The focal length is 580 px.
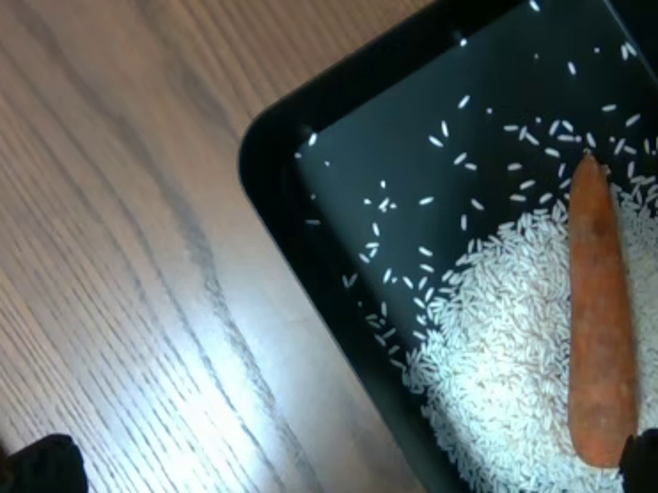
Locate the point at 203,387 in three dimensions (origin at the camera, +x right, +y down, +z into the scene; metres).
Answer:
(-0.060, 0.068, 0.278)

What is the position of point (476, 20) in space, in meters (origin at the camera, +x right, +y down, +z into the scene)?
(0.064, -0.098, 0.248)

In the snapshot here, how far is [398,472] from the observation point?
267 mm

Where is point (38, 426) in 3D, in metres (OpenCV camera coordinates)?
(-0.146, 0.090, 0.290)

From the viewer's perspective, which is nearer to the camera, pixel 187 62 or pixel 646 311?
pixel 646 311

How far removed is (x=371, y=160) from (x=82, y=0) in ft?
0.52

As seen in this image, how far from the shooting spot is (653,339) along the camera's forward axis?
0.810ft

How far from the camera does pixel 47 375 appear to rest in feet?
0.95

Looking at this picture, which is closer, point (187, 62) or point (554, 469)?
point (554, 469)

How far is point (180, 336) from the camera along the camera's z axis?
0.28m

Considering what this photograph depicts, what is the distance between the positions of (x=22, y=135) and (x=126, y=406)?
142 millimetres

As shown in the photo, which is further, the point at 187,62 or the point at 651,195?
the point at 187,62

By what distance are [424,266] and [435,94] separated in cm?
7.7

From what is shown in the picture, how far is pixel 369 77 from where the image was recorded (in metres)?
0.25

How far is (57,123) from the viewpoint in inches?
11.17

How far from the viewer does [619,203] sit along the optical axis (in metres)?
0.25

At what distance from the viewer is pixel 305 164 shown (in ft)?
0.87

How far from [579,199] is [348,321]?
112 mm

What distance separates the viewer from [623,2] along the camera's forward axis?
243mm

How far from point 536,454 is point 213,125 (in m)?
0.21

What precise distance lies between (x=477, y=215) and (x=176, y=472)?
7.49 inches
